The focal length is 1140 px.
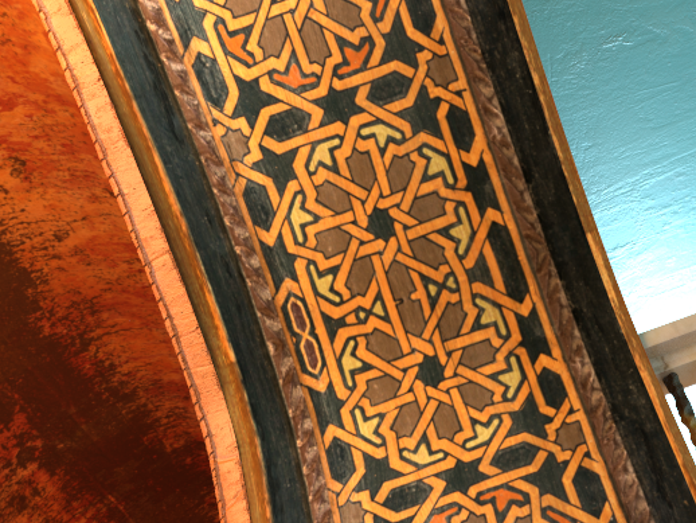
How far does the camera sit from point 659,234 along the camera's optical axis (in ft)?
15.6

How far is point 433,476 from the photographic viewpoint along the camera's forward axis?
2.99m

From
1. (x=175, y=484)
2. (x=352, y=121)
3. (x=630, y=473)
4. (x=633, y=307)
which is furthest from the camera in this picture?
(x=175, y=484)

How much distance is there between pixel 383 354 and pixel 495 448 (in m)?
0.44

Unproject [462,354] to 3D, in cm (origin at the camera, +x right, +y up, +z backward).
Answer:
(32, -26, -318)

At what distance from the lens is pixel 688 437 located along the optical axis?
5.84m

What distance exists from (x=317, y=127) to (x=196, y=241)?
462 millimetres

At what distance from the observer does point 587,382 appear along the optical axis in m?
3.03

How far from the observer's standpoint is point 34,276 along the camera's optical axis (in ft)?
17.8

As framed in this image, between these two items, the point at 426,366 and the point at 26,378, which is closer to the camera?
the point at 426,366

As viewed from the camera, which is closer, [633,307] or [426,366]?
[426,366]

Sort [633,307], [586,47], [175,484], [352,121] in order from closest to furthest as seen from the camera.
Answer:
[352,121], [586,47], [633,307], [175,484]

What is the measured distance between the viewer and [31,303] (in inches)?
218

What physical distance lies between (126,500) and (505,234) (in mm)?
3863

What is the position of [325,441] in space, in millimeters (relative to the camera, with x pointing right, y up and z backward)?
(-49, -493, -3170)

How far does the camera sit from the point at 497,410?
306cm

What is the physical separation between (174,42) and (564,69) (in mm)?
1501

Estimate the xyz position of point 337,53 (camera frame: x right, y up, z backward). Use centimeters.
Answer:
(-3, 57, -324)

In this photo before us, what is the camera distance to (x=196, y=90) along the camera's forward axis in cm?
328

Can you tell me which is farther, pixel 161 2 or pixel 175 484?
pixel 175 484

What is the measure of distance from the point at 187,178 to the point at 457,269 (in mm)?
791

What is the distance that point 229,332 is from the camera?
3.32m

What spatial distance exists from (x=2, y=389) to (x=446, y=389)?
3.15 meters
